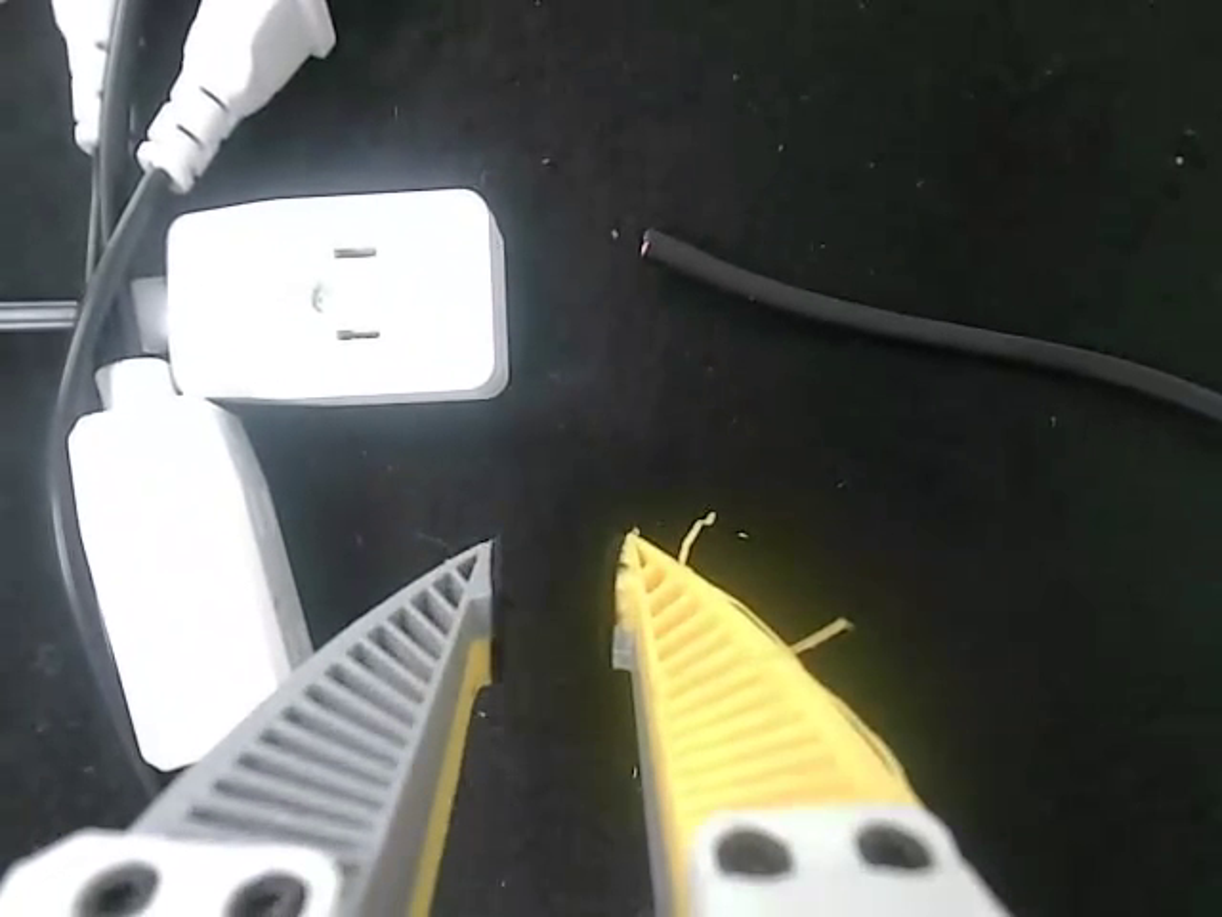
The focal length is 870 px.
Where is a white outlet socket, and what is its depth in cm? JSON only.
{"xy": [337, 297], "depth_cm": 13.0}
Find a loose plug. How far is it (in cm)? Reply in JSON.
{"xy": [231, 79], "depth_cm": 13.3}
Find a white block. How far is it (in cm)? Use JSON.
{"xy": [184, 562], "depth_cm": 11.9}
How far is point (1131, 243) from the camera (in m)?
0.16
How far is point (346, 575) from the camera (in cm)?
14.7
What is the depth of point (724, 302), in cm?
15.4
